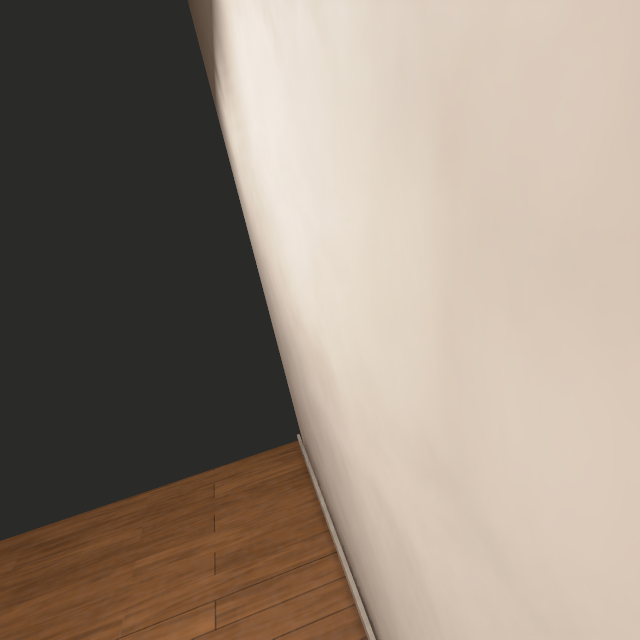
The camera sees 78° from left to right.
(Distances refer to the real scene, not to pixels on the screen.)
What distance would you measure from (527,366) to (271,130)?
72.3cm

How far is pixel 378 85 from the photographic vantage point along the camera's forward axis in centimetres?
31.5

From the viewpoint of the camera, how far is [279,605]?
5.977 ft

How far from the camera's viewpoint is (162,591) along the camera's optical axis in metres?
2.007

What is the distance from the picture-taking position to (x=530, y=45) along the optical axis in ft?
0.567

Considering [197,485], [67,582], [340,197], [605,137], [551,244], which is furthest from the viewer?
[197,485]

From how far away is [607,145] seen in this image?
15.3cm

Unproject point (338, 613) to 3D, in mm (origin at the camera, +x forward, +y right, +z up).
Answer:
(1737, 81, -1288)

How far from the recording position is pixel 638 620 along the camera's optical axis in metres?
0.204

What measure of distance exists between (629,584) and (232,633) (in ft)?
6.758

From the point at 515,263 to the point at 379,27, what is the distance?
0.206 metres

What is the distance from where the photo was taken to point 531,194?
0.195 m

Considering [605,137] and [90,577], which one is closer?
[605,137]

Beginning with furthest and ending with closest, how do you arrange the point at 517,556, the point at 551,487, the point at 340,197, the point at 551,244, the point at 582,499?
1. the point at 340,197
2. the point at 517,556
3. the point at 551,487
4. the point at 582,499
5. the point at 551,244

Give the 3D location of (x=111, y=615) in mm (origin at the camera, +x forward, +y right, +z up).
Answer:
(1942, -1023, -1450)

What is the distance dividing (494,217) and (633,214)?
80 millimetres

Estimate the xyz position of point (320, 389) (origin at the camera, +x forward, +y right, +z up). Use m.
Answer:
(1.149, 0.001, -0.202)

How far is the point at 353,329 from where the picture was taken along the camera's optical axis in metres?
0.599

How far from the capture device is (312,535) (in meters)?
2.139

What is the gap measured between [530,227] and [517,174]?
28 mm

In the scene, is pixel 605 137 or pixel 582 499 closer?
pixel 605 137

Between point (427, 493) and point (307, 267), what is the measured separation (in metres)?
0.495
